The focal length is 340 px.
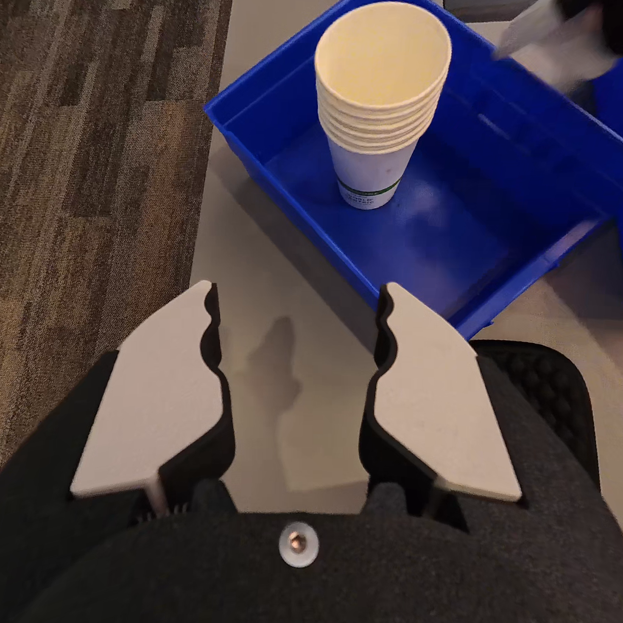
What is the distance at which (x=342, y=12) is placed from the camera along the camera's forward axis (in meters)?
0.306

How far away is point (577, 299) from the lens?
332mm

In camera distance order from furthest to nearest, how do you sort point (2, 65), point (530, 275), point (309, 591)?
point (2, 65), point (530, 275), point (309, 591)

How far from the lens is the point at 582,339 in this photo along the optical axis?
0.324 m

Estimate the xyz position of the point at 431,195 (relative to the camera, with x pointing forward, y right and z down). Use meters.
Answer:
(0.364, 0.127, -0.124)

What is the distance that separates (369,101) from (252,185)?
0.637 ft

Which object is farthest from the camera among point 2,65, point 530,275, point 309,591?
point 2,65

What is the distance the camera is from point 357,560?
0.161ft

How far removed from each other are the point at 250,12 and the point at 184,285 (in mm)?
840

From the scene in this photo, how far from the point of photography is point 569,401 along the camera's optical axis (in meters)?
0.296

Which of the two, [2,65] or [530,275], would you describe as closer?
[530,275]

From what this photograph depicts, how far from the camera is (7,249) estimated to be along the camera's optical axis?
48.50 inches

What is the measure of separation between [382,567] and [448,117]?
1.328 feet

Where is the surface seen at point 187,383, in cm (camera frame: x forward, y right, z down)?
(8.0, -2.9, 1.7)

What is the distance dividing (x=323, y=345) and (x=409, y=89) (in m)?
0.221

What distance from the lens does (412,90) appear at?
223mm

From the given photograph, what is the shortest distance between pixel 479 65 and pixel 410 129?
12.2 cm

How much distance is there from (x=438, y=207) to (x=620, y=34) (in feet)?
0.575

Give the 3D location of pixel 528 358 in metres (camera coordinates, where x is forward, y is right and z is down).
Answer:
(0.306, 0.189, 0.040)

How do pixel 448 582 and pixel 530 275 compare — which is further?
pixel 530 275

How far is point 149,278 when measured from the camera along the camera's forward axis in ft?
3.787

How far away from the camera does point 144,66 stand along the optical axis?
135.9cm
